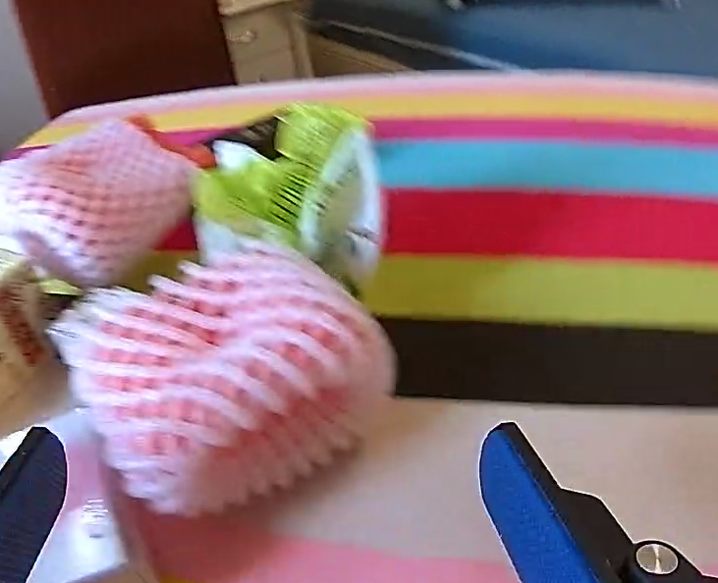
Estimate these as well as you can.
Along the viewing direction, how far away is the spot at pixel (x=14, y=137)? Depth: 141.2 centimetres.
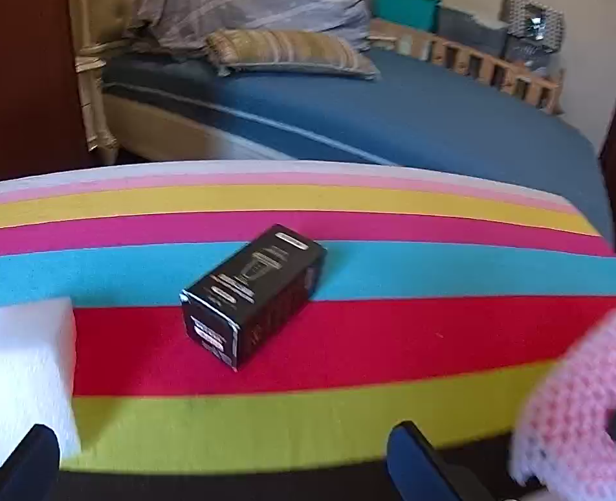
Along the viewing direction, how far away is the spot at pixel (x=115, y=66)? Depth: 138.4 centimetres.
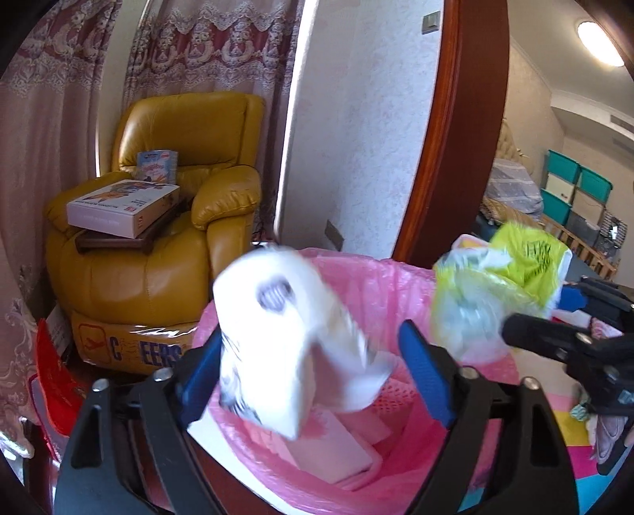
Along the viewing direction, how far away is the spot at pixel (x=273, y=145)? Depth: 134.5 centimetres.
